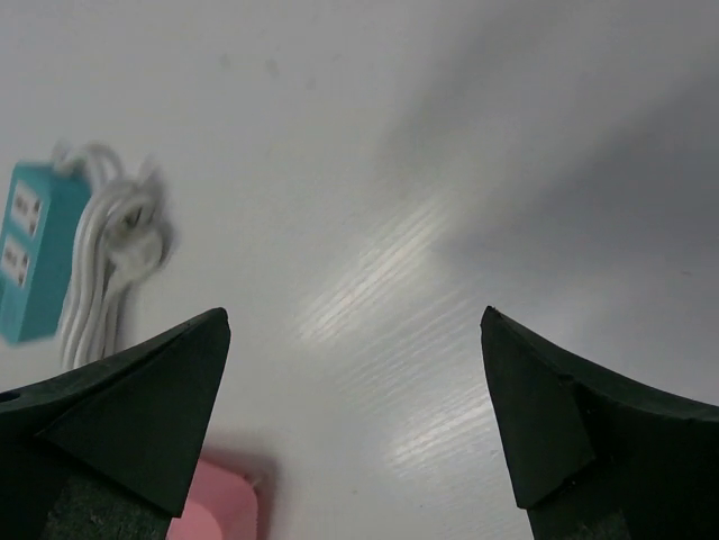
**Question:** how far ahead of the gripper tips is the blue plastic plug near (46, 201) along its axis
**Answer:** It's 16.1 cm.

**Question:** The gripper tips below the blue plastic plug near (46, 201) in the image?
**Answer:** Yes.

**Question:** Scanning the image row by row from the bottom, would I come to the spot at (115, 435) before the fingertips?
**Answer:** Yes.

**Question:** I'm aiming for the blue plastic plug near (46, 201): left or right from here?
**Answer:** For the blue plastic plug near (46, 201), it's left.

